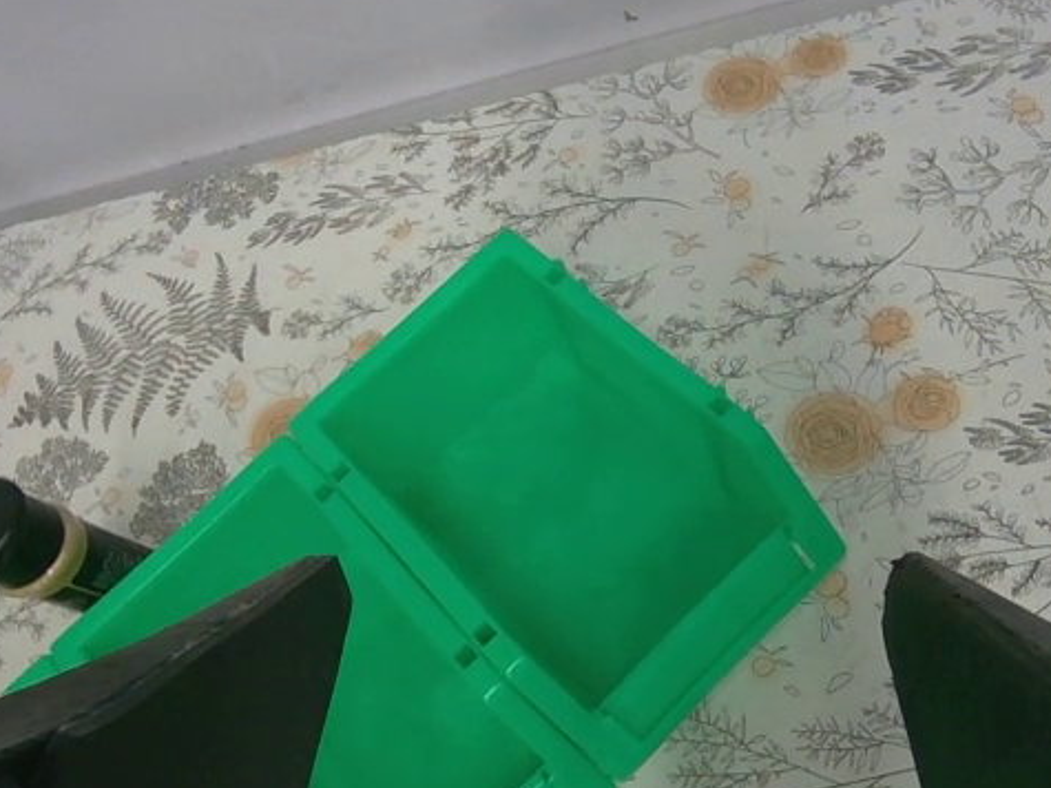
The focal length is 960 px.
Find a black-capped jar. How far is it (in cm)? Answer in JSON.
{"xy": [9, 541], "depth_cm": 35.4}
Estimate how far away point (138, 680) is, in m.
0.093
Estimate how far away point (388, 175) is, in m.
0.523
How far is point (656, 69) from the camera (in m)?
0.510
